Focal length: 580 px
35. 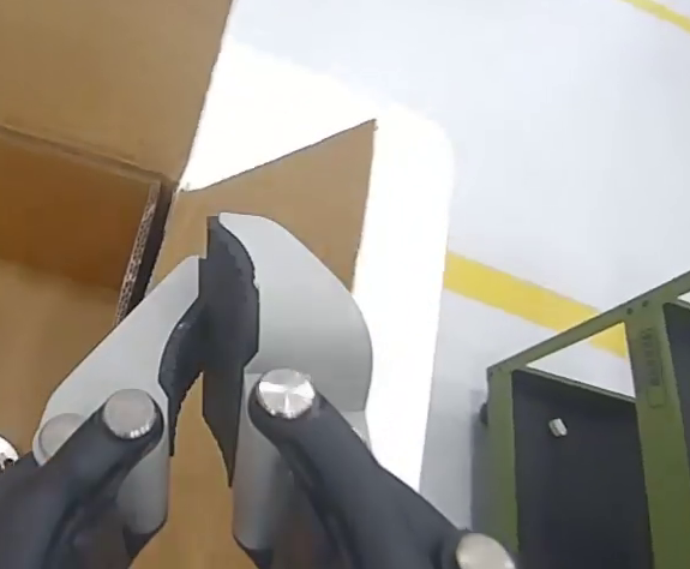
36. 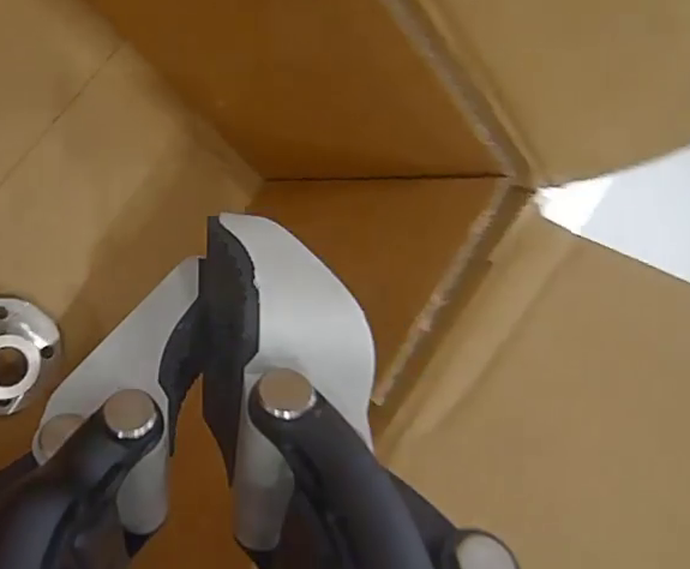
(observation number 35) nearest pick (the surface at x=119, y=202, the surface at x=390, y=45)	surface at x=119, y=202
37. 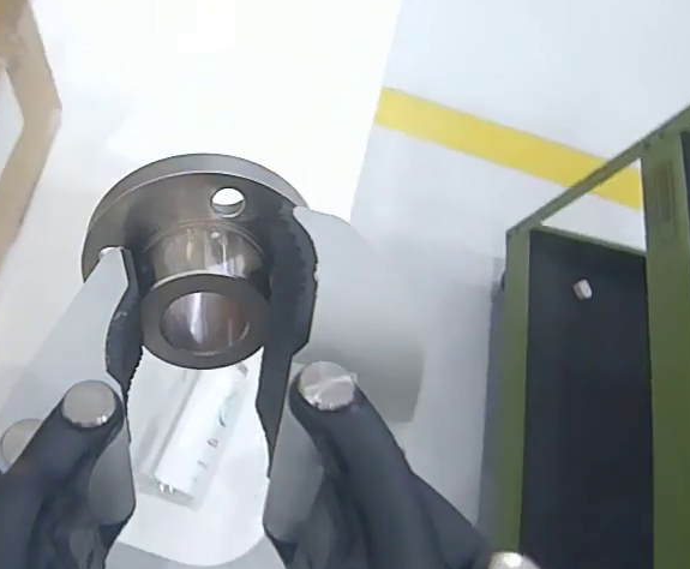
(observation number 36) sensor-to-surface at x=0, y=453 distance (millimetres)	254
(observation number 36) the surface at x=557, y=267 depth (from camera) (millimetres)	212
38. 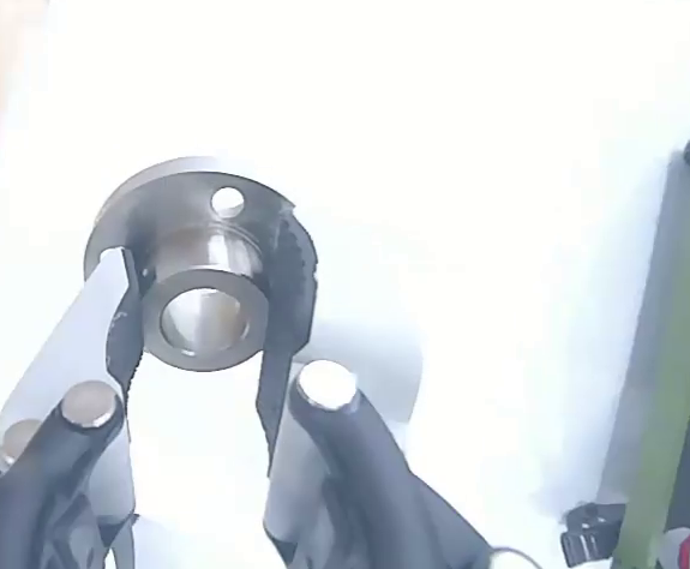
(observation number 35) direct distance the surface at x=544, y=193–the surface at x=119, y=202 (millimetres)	1516
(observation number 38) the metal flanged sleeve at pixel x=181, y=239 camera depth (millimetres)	118
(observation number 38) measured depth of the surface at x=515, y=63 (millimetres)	263
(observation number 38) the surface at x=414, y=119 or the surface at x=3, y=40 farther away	surface at x=414, y=119
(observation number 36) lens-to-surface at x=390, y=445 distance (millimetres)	191
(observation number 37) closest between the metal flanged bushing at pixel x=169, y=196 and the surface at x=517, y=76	metal flanged bushing at pixel x=169, y=196
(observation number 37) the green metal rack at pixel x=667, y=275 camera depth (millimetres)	770
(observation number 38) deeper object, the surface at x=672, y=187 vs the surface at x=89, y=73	surface at x=672, y=187
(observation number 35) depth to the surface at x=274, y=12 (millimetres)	1580
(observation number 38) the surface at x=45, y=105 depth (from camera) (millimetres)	223
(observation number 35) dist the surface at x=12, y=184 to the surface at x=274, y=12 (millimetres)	1440
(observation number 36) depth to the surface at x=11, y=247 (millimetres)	248
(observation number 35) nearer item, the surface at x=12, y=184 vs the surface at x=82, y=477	surface at x=82, y=477
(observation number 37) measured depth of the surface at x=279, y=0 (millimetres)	512
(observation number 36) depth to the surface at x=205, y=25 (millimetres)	215
